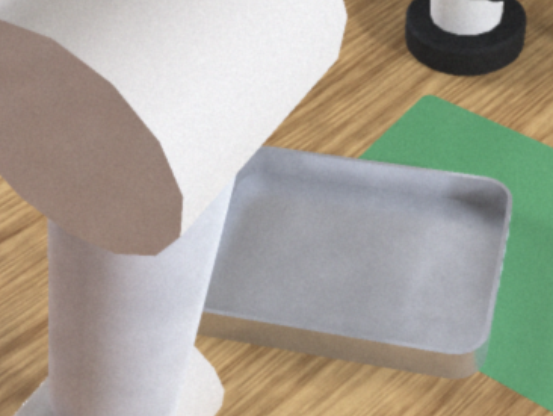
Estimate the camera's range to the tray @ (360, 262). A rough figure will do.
About 86 centimetres
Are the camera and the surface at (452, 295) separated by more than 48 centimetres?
Yes
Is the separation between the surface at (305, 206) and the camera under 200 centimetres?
Yes
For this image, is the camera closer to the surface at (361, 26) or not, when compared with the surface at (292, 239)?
No
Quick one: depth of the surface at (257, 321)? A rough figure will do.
About 79 centimetres
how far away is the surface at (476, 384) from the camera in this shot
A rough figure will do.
About 77 centimetres
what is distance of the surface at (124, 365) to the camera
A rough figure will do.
About 51 centimetres
